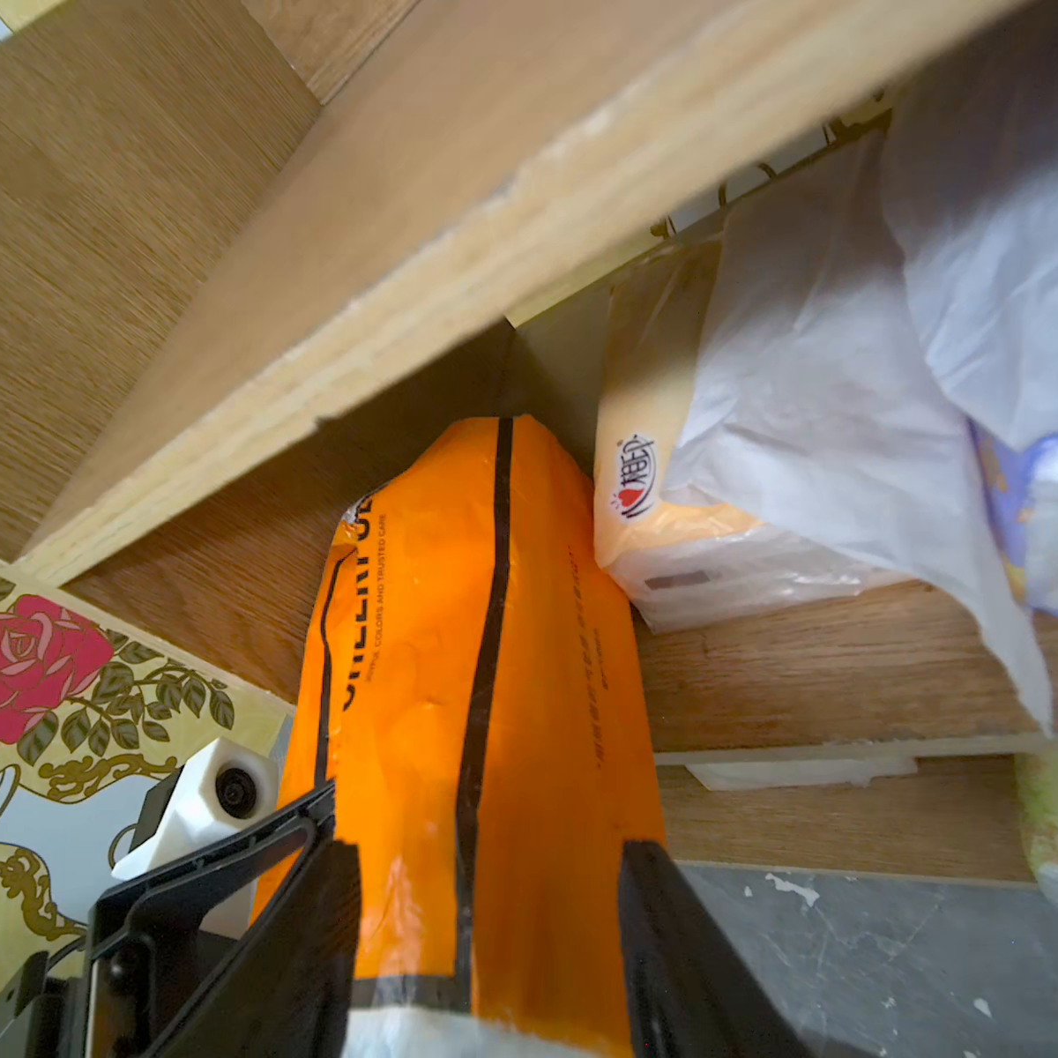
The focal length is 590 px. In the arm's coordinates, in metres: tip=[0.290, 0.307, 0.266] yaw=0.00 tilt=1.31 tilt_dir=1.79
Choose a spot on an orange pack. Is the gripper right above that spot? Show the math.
Orange pack: at (469, 718)
Going straight down, the gripper lands at: (545, 899)
Error right in the image ≈ -0.007 m
Error up in the image ≈ 0.029 m
Image right, in the arm's axes = (cos(yaw), sin(yaw)) = (cos(0.00), sin(0.00)) = (1.000, 0.000)
Image up, in the arm's axes = (-sin(yaw), cos(yaw)) = (0.000, 1.000)
Move = error right × image right + error up × image up = -0.007 × (1.000, 0.000) + 0.029 × (0.000, 1.000) = (-0.007, 0.029) m
Goal = tip + move = (0.290, 0.307) + (-0.007, 0.029) = (0.283, 0.336) m
Length of the move = √((-0.007)² + 0.029²) = 0.030 m
Lined up (within 0.02 m)? 0.030 ≥ 0.02, so no
